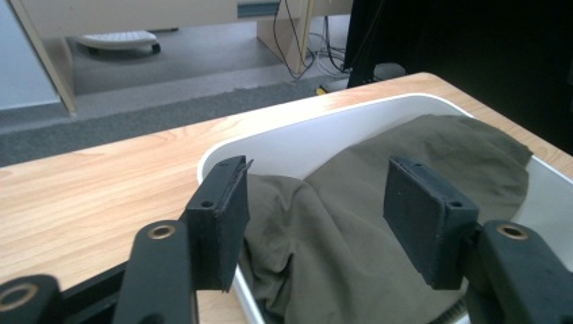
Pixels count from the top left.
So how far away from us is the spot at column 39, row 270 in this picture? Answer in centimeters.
Roughly 23.9 centimeters
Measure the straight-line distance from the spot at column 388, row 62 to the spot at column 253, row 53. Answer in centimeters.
Roughly 82.9 centimeters
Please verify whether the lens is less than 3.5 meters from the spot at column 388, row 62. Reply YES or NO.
YES
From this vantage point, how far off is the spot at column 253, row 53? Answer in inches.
Roughly 73.2 inches
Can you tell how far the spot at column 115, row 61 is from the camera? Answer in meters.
Roughly 1.617 meters
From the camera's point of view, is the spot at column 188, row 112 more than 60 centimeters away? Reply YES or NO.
YES
